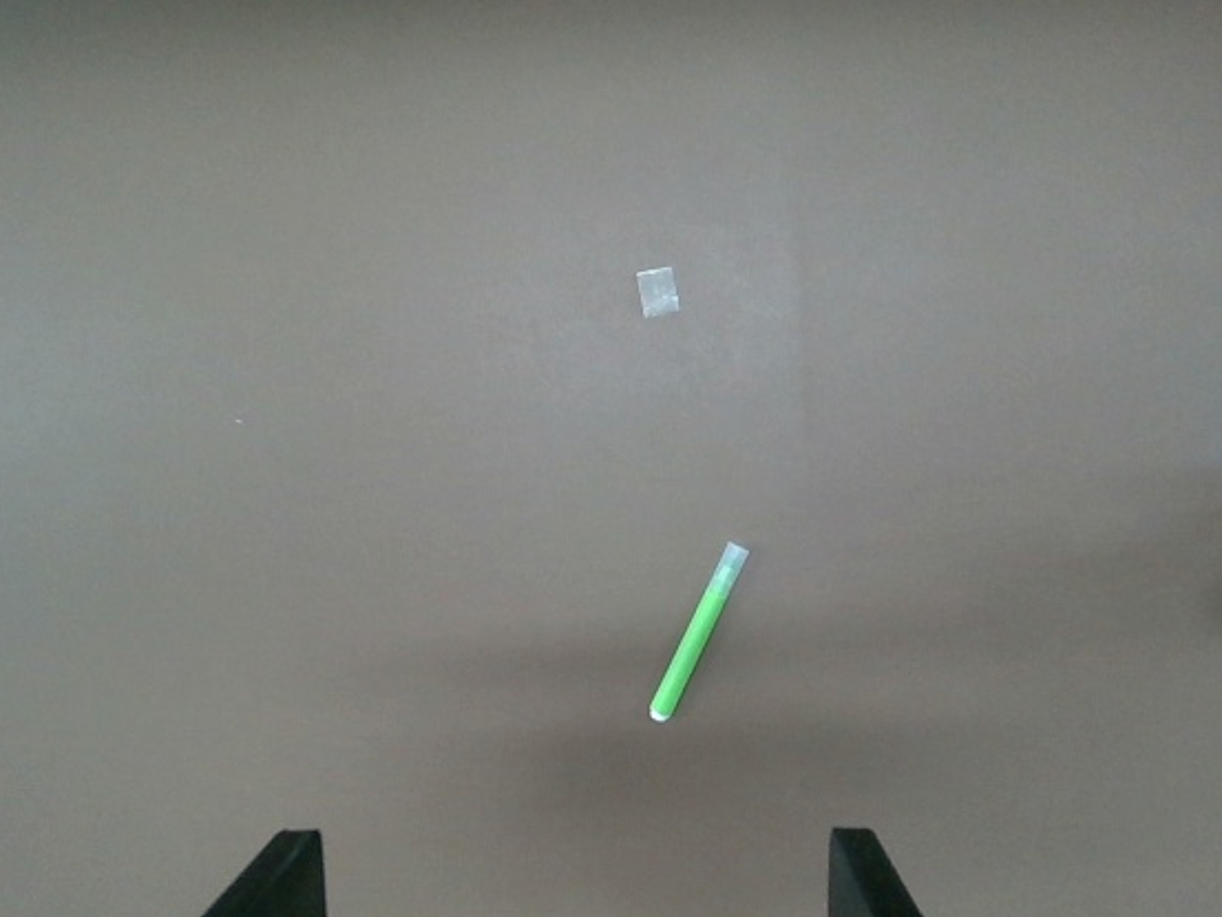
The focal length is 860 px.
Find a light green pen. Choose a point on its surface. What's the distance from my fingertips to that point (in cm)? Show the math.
Where the fingertips would meet: at (578, 848), depth ≈ 16.4 cm
Light green pen: at (706, 615), depth ≈ 57.2 cm
Ahead = object depth - fingertip depth = 57.2 - 16.4 = 40.8 cm
Right of the fingertips ≈ 5.9 cm
Down from the fingertips ≈ -0.2 cm
Straight-line distance = sqrt(ahead^2 + right^2 + down^2) = sqrt(40.8^2 + 5.9^2 + (-0.2)^2) = 41.2 cm
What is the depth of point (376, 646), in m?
0.598
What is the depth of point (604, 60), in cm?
54.9
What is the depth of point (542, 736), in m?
0.597
